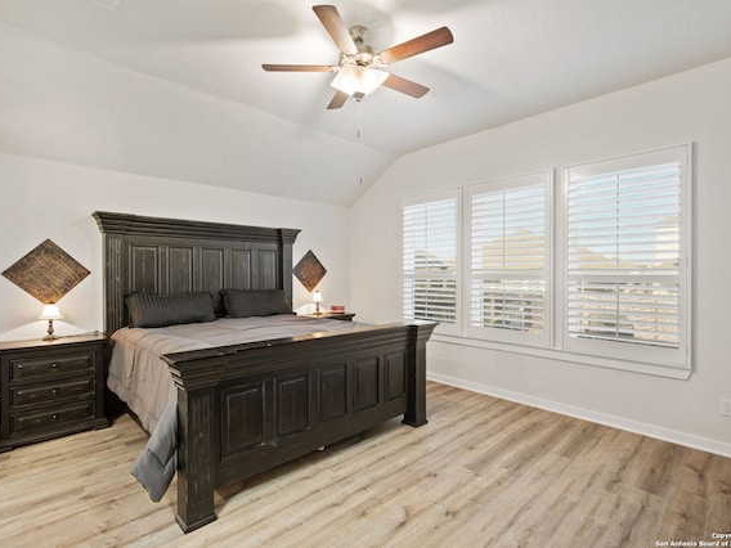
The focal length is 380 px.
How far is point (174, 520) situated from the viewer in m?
2.02

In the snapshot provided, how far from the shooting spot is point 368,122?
406 centimetres

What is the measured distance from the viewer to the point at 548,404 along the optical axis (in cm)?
379

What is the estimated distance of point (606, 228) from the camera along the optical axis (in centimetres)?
341

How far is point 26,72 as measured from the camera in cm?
266

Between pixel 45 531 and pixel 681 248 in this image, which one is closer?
pixel 45 531

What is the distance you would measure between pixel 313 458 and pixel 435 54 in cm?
302

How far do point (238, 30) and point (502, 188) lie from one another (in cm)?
289

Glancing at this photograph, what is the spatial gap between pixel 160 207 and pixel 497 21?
351 cm

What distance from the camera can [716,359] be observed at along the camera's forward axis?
2959mm

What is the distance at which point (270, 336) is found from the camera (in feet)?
9.60

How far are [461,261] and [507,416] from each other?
1.71m

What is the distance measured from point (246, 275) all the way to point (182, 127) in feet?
5.81

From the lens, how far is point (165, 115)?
3373mm

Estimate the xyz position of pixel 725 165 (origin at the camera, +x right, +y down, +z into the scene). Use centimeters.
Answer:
(267, -81, 293)

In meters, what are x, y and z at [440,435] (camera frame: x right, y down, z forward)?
(0.61, 1.31, 3.14)

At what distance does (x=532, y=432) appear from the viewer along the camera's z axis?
3.23 metres

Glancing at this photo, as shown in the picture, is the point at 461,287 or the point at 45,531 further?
the point at 461,287

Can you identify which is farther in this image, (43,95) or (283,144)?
(283,144)

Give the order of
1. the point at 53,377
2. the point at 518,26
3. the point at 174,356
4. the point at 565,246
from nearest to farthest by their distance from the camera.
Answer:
1. the point at 174,356
2. the point at 518,26
3. the point at 53,377
4. the point at 565,246

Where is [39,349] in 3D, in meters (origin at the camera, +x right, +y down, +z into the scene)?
(-2.55, 0.59, 2.92)

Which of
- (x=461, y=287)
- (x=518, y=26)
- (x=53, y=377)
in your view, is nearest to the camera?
(x=518, y=26)

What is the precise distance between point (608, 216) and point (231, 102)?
3.52 m
